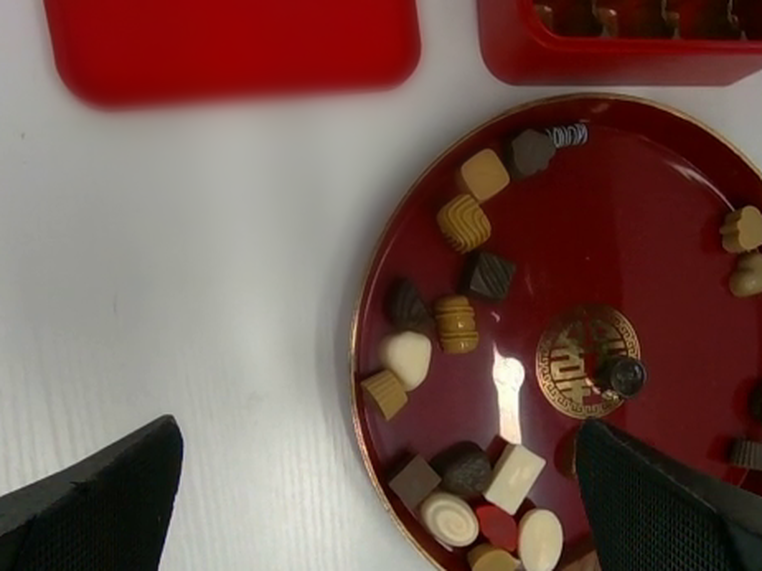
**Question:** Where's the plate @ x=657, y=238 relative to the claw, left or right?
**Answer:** Right

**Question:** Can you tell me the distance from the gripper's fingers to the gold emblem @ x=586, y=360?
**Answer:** 26.8 centimeters

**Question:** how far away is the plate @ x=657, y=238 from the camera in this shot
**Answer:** 39.6 centimeters

